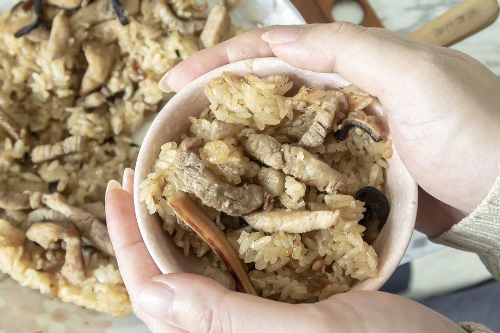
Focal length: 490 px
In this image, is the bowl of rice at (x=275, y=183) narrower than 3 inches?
No.

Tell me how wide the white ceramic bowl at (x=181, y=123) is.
4.5 inches.

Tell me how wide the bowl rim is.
4.4 inches.

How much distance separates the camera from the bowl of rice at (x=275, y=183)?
7.6 inches.

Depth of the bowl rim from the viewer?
8.1 inches.

